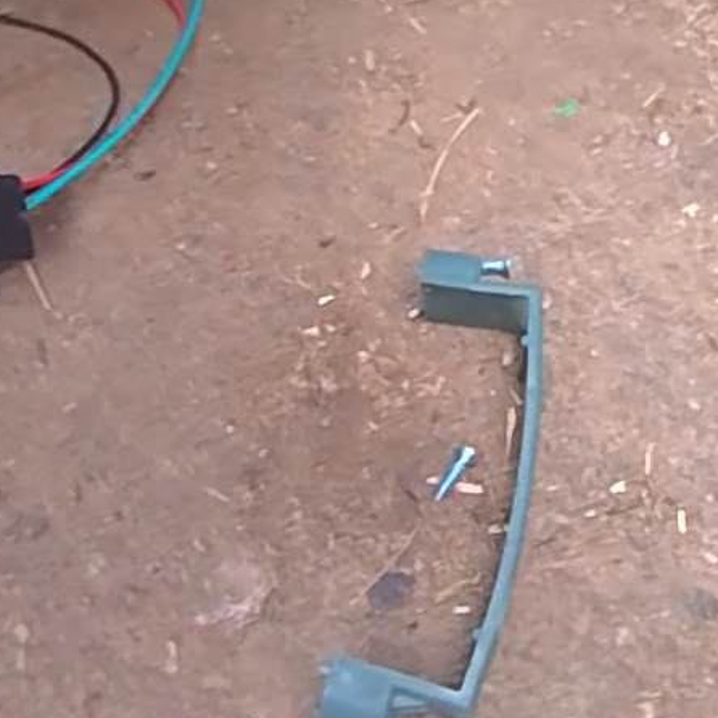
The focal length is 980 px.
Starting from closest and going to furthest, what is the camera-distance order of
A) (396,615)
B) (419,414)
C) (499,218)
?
(396,615) < (419,414) < (499,218)

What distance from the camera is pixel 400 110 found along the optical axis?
30.9 cm

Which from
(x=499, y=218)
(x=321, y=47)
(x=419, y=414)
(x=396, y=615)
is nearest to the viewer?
(x=396, y=615)

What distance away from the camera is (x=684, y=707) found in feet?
0.712

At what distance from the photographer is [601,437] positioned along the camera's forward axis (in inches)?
9.78

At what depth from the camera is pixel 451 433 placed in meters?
0.254

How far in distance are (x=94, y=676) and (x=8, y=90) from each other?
19.2 centimetres

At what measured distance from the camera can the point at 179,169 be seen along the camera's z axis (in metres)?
0.302

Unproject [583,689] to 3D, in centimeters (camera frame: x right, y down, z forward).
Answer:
(5.2, 7.6, 22.1)

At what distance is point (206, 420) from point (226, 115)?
0.106m

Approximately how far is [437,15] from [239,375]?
0.146 metres

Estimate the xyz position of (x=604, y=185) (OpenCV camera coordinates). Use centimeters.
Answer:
(7.4, -5.2, 28.7)

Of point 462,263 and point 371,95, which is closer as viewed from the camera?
point 462,263

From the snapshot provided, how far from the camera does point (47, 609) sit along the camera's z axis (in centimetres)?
24.2

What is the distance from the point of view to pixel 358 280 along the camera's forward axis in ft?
0.910

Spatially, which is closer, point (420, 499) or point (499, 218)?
point (420, 499)

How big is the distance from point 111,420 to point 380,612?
0.089m

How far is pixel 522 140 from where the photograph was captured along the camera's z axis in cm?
29.8

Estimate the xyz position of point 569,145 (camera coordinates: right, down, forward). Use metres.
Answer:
(0.065, -0.066, 0.296)

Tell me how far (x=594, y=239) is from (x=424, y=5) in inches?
4.27

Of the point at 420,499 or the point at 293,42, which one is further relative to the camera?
the point at 293,42

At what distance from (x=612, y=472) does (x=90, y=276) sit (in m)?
0.156

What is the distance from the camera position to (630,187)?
11.25 inches
